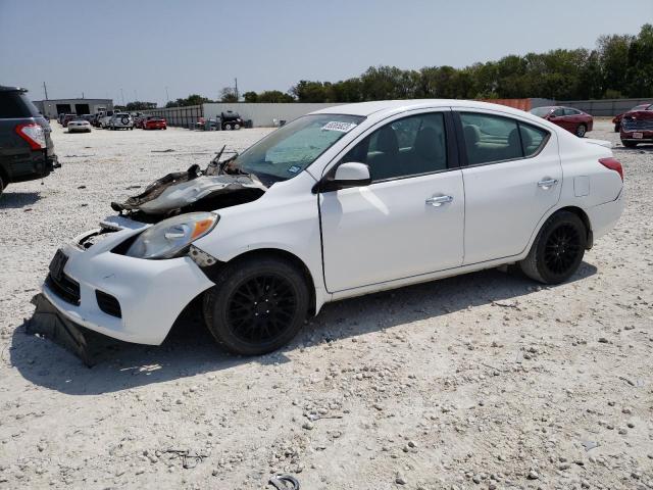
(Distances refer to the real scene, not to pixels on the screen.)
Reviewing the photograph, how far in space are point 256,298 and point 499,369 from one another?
1.70 meters

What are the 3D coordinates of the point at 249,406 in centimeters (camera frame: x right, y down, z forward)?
(-46, 96, 325)

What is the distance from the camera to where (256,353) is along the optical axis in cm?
380

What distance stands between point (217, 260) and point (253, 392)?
860 millimetres

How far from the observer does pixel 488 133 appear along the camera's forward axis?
4691mm

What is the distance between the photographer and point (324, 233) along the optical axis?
3861mm

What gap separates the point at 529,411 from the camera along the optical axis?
3152 mm

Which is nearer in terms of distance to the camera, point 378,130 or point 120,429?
point 120,429

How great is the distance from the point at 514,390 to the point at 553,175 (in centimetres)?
227

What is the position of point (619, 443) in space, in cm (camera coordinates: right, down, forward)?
(154, 104, 287)

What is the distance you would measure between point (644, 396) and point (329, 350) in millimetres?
2021

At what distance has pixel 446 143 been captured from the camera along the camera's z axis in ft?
14.6

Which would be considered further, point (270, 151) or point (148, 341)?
point (270, 151)

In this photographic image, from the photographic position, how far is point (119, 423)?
10.2 ft

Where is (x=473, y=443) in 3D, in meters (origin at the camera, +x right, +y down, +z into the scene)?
(0.78, 1.05, 2.88)

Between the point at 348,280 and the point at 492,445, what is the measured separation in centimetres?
158

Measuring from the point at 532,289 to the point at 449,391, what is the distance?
6.85 ft

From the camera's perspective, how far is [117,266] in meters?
3.47

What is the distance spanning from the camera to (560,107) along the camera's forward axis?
25.4 m

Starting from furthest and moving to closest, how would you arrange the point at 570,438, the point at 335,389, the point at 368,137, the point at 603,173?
the point at 603,173 > the point at 368,137 > the point at 335,389 > the point at 570,438

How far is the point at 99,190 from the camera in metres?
11.1

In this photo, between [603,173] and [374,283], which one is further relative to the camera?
[603,173]

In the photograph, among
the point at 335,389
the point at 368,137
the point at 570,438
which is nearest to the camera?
the point at 570,438
